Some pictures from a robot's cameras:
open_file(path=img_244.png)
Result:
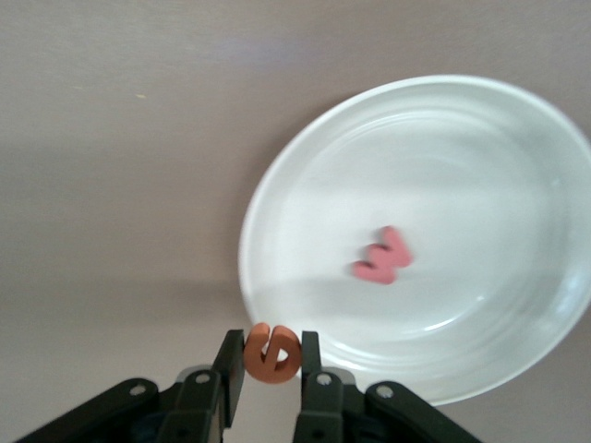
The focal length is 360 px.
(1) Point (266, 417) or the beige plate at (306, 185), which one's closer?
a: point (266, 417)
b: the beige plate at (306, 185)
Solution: b
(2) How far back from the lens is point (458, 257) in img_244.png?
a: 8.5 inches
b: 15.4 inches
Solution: a
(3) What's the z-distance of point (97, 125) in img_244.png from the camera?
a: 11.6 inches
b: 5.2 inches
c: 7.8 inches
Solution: c
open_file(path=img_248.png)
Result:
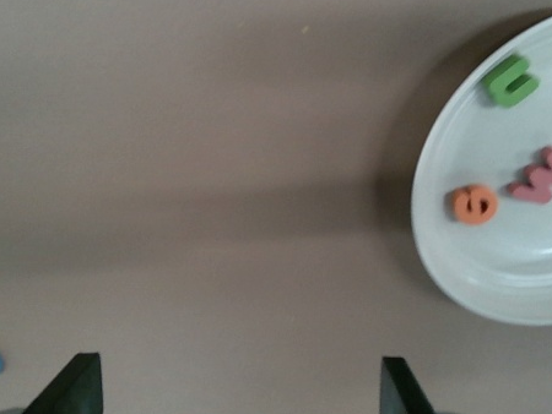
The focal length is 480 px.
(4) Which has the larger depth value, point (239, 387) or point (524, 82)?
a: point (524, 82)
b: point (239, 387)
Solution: b
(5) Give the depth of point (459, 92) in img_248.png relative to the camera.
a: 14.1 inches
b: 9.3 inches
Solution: b
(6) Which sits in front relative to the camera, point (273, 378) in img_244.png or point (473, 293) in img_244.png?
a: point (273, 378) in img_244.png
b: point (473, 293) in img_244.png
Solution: a
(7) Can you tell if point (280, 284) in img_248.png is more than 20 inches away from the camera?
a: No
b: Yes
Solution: a
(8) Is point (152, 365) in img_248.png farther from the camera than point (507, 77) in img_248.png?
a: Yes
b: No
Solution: a
